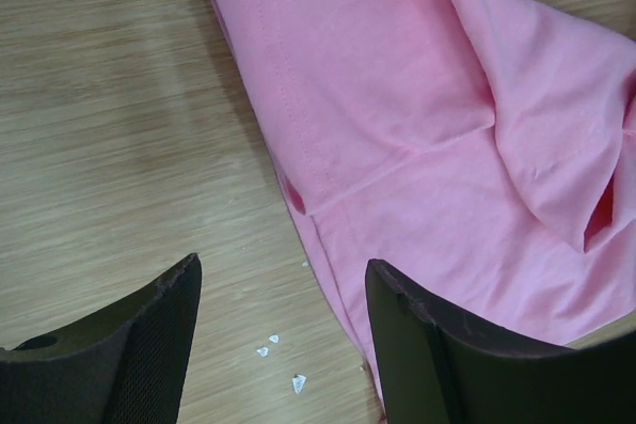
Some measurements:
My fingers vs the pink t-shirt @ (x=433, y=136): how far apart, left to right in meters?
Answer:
0.076 m to the right
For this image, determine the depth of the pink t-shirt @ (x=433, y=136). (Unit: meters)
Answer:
0.216 m
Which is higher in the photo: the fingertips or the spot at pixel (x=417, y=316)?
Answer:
the fingertips
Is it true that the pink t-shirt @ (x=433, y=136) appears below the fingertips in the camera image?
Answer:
no
